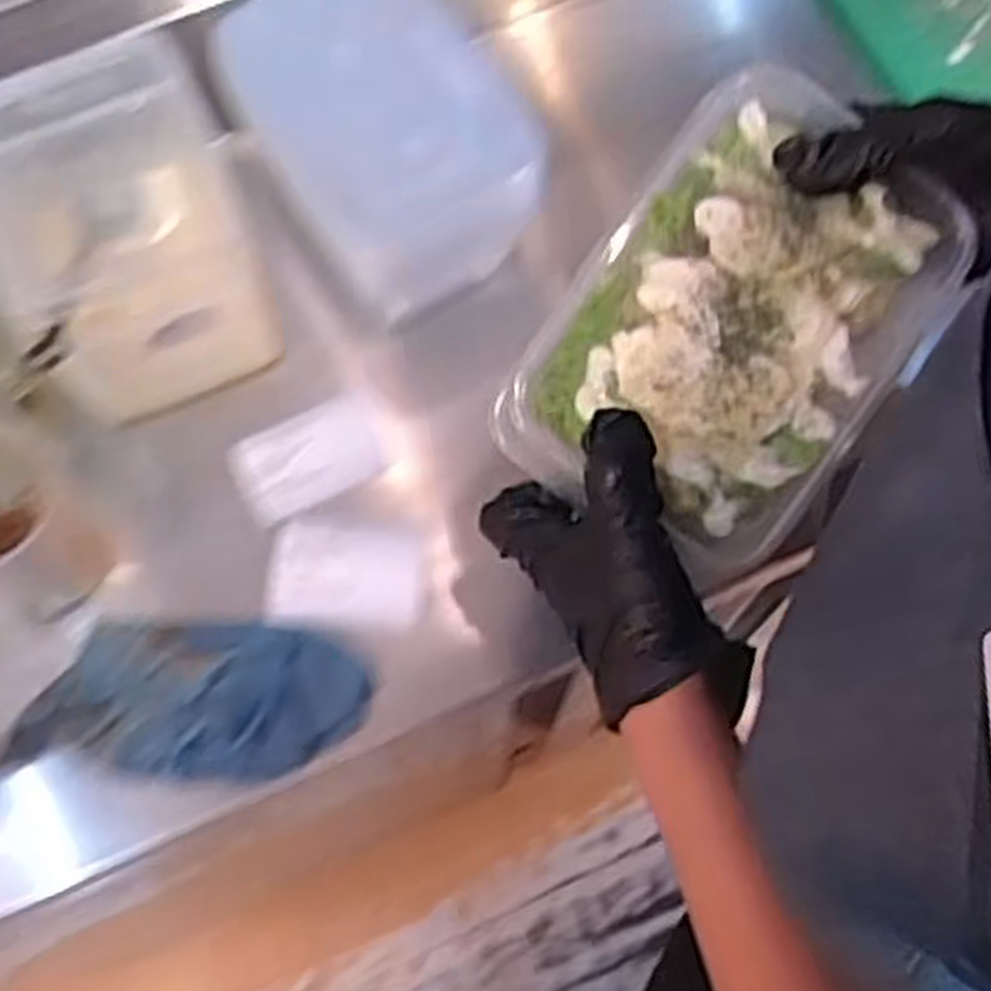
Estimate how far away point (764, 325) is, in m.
0.419
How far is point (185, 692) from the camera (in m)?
0.569
